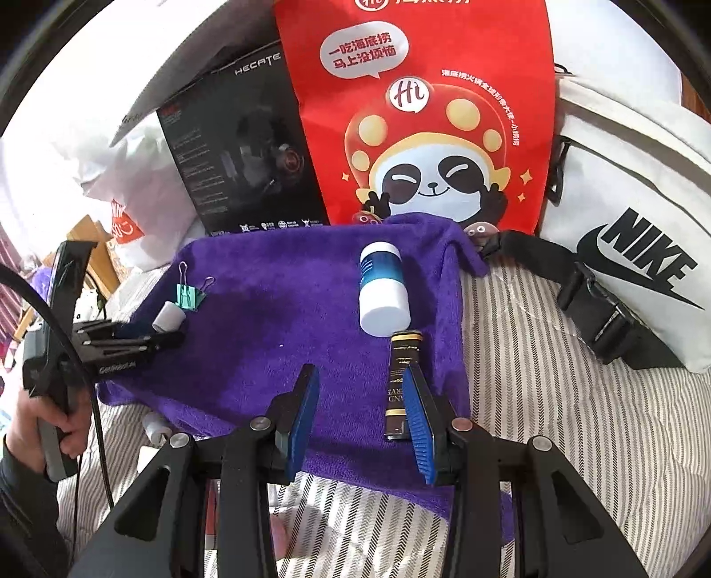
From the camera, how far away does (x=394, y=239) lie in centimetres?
24.4

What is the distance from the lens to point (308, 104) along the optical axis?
0.648 ft

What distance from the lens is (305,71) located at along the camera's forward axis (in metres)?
0.172

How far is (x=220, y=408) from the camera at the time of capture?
0.181 meters

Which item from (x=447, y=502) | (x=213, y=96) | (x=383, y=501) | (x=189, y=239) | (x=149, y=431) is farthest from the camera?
(x=189, y=239)

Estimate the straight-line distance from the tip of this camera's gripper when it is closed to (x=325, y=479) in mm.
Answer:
77

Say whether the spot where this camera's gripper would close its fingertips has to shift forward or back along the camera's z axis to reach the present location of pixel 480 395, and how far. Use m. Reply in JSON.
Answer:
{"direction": "forward", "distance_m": 0.034}

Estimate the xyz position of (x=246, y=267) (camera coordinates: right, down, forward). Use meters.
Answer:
(-0.133, -0.040, 0.295)

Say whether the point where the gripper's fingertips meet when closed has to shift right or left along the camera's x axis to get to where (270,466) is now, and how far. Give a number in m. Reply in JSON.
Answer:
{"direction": "left", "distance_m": 0.025}

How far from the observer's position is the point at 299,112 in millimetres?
205

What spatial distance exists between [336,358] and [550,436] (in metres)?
0.163

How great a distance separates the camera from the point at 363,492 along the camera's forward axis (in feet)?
0.438

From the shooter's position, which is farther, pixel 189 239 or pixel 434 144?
pixel 189 239

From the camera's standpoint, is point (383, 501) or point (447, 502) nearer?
point (447, 502)

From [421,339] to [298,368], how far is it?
92 millimetres

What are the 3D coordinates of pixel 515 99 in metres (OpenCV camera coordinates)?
(0.125, -0.164, 0.149)

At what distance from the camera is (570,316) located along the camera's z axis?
0.593 feet

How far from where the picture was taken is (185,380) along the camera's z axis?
203 mm

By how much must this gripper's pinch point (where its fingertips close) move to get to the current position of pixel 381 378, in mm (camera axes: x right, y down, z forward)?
(13, 15, 51)

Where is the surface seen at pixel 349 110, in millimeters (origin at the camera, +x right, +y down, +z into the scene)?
(-10, -167, 196)

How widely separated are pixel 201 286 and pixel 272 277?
105 mm

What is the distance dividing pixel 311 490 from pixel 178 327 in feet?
0.710

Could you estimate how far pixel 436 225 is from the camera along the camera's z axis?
0.739 feet

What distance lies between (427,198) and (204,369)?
0.255 m

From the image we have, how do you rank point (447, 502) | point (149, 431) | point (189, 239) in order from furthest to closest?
point (189, 239), point (149, 431), point (447, 502)

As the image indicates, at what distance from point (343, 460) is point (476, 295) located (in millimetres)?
173
